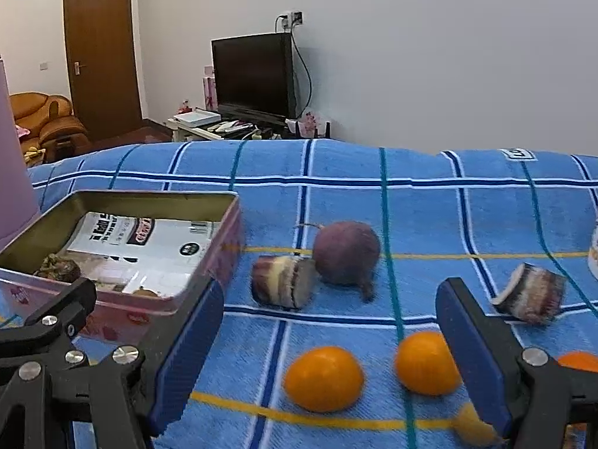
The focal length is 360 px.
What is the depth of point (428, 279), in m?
0.269
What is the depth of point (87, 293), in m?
0.142
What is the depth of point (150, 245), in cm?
31.4
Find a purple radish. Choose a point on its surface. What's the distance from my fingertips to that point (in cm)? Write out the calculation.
Where the fingertips would meet: at (331, 286), depth ≈ 12.9 cm
Purple radish: at (347, 247), depth ≈ 25.1 cm
Ahead = object depth - fingertip depth = 25.1 - 12.9 = 12.2 cm
Right of the fingertips ≈ 1.2 cm
Down from the fingertips ≈ 0.6 cm
Distance = √(ahead² + right² + down²) = √(12.2² + 1.2² + 0.6²) = 12.3 cm
